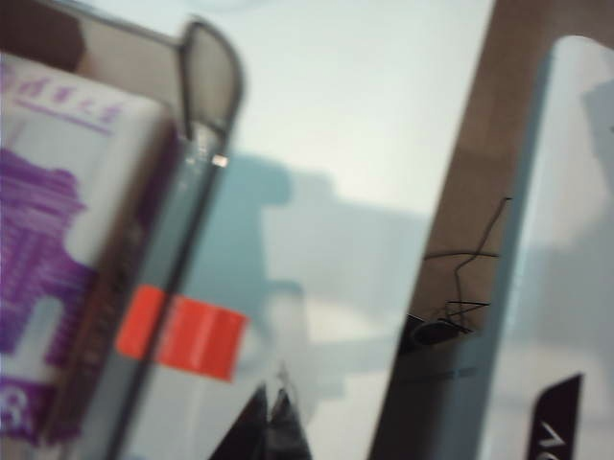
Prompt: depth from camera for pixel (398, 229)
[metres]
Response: I'd estimate 0.245 metres.

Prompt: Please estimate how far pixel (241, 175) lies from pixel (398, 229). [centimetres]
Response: Around 9.2 centimetres.

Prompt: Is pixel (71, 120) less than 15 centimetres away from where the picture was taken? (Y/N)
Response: Y

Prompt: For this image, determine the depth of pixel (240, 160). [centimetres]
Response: 23.6 centimetres or so.

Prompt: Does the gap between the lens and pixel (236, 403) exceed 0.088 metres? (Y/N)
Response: Y

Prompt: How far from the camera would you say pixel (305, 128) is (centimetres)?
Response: It's 25.1 centimetres away.

